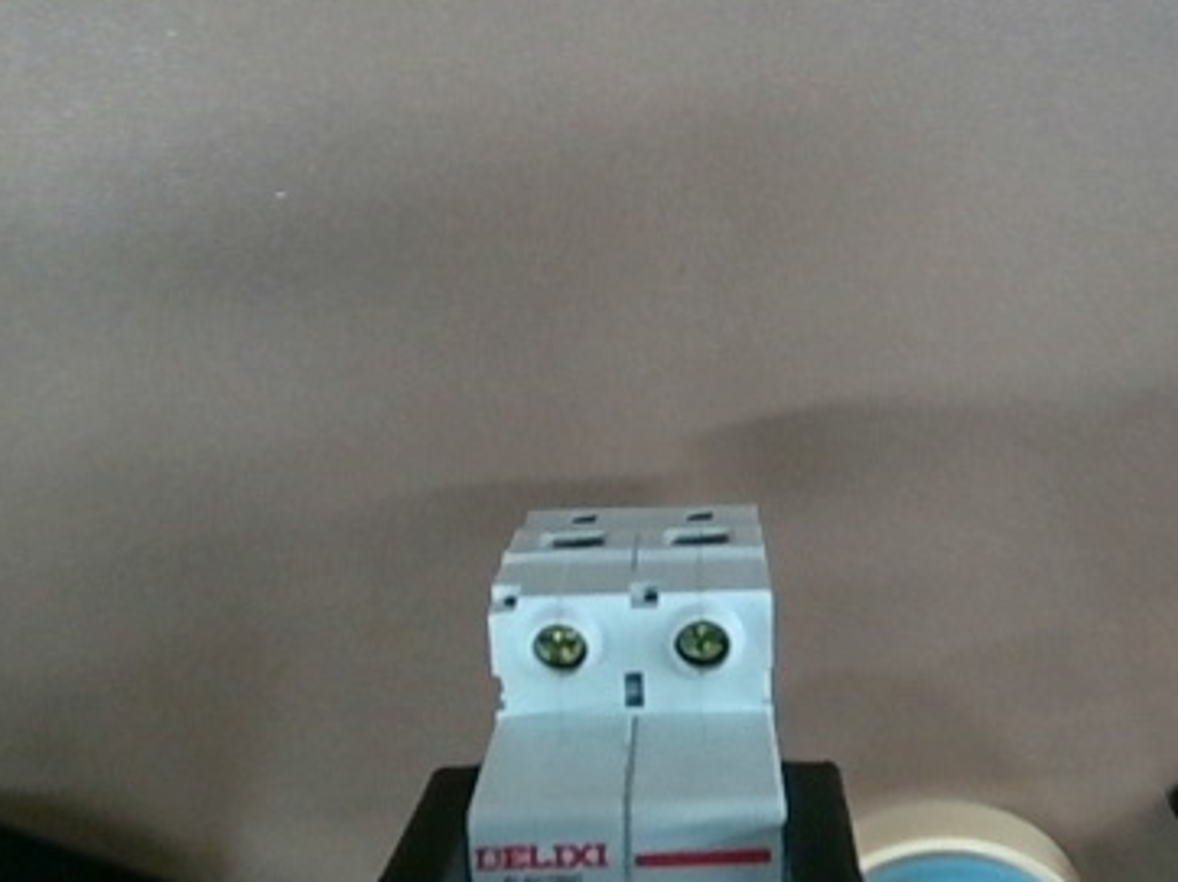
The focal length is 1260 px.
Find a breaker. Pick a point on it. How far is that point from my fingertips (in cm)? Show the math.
Where the fingertips would meet: at (634, 831), depth ≈ 16.4 cm
Breaker: at (626, 808), depth ≈ 14.3 cm
Ahead = object depth - fingertip depth = 14.3 - 16.4 = -2.1 cm
Right of the fingertips ≈ 0.0 cm
Down from the fingertips ≈ -1.0 cm
Straight-line distance = sqrt(ahead^2 + right^2 + down^2) = sqrt((-2.1)^2 + 0.0^2 + (-1.0)^2) = 2.3 cm
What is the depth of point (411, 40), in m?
0.209
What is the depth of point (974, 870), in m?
0.235
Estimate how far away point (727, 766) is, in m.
0.150
